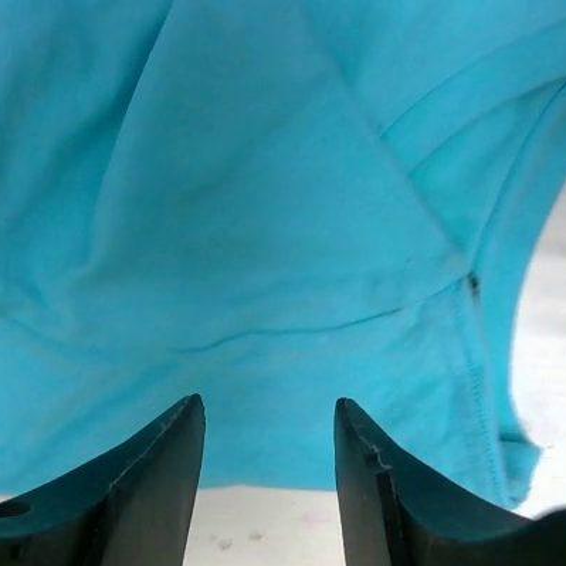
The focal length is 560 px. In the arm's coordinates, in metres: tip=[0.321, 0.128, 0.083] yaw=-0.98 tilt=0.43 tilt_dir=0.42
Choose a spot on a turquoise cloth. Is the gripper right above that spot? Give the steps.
Turquoise cloth: pixel (115, 206)
Where the gripper would land: (261, 314)
Gap right in the picture ≈ -0.047 m
Gap up in the picture ≈ 0.041 m
Picture right, in the arm's axes = (cos(yaw), sin(yaw)) = (cos(-0.98), sin(-0.98)) = (0.557, -0.830)
Picture up, in the arm's axes = (-sin(yaw), cos(yaw)) = (0.830, 0.557)
Move = gap right × picture right + gap up × picture up = -0.047 × (0.557, -0.830) + 0.041 × (0.830, 0.557) = (0.008, 0.062) m
Goal = tip + move = (0.321, 0.128) + (0.008, 0.062) = (0.329, 0.190) m
Length of the move = √(0.008² + 0.062²) = 0.063 m
Lined up (within 0.02 m)? 0.063 ≥ 0.02, so no
